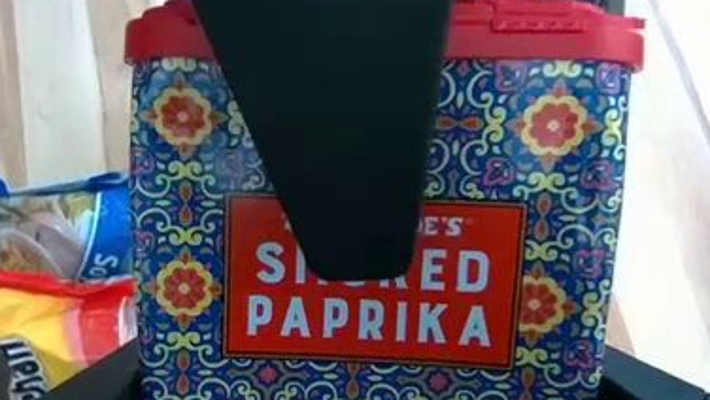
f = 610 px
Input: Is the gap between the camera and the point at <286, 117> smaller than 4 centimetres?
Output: nope
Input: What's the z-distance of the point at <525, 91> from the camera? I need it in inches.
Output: 2.9
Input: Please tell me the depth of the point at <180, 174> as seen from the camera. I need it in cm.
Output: 7.3
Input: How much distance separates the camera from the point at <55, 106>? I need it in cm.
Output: 34.9
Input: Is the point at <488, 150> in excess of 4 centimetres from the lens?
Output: yep
